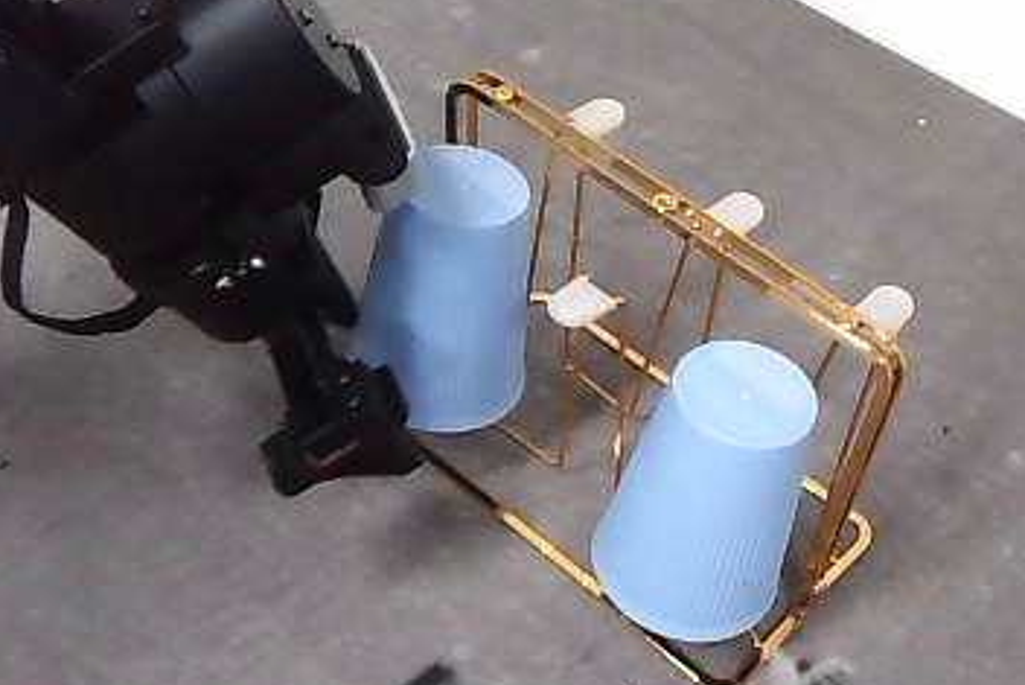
<question>I'm wondering whether the blue cup @ 694,526 is less wide than 4 centimeters. Write 1 for yes and 0 for no.</question>
<answer>0</answer>
<question>What's the span of the blue cup @ 694,526 along its longest direction?</question>
<answer>12.5 centimeters</answer>
